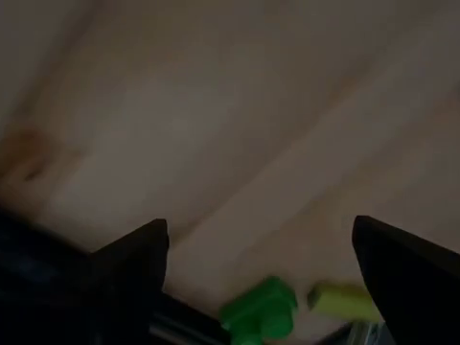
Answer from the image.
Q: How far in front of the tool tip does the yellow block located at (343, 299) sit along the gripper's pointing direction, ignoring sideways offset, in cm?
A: It's 13 centimetres.
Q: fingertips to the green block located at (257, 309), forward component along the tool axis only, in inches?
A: Approx. 4 inches.
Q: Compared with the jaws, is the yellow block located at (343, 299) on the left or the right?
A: I'm going with right.
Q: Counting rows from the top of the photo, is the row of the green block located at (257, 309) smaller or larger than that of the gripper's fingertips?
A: The row number is larger for the green block located at (257, 309).
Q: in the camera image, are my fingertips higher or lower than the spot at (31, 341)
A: In the camera image, the fingertips appear higher than the spot at (31, 341).
